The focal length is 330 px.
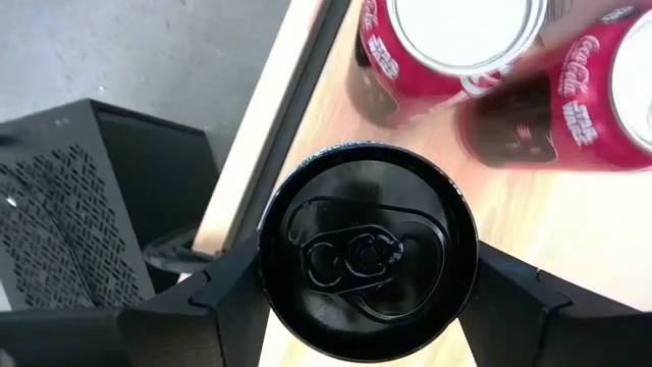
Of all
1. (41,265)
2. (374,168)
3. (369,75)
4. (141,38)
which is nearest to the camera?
(374,168)

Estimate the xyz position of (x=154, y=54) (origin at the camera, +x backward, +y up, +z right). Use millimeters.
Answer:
(-1096, 443, -586)

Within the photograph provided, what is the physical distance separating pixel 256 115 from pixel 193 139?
0.73 meters

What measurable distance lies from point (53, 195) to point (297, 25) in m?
0.52

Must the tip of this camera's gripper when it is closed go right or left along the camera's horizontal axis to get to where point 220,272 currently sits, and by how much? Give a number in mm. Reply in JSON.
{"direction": "left", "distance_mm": 34}

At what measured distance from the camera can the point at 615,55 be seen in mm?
111

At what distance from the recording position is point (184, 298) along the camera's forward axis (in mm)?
62

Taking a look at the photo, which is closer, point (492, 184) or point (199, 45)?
point (492, 184)

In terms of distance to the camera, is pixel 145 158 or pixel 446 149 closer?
pixel 446 149

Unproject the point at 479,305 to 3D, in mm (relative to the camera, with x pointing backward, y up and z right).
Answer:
(-83, -30, 38)

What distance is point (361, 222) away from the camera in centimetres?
8.5

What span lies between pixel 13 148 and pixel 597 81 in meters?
0.73

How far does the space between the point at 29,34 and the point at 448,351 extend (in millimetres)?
1523

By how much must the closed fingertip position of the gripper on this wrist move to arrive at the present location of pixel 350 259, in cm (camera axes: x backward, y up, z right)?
(2.8, 0.1, -0.5)

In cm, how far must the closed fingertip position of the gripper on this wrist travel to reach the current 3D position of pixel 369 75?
7.6

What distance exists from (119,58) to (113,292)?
2.965 feet

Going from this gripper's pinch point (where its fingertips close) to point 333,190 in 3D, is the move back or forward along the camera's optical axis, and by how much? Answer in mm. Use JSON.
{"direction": "back", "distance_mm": 23}

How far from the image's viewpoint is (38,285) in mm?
523

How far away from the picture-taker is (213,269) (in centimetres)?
7.5

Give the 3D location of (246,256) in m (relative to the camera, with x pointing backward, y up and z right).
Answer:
(-0.083, -0.018, -0.021)

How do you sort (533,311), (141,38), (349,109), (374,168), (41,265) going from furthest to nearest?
1. (141,38)
2. (41,265)
3. (349,109)
4. (374,168)
5. (533,311)

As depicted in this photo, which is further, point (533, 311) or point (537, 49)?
point (537, 49)

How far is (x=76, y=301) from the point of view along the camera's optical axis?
52.3 centimetres

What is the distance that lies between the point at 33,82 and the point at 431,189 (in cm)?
148.4

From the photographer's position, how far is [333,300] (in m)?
0.08

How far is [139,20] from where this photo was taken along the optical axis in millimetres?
1090

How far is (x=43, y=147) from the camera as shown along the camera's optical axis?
523mm
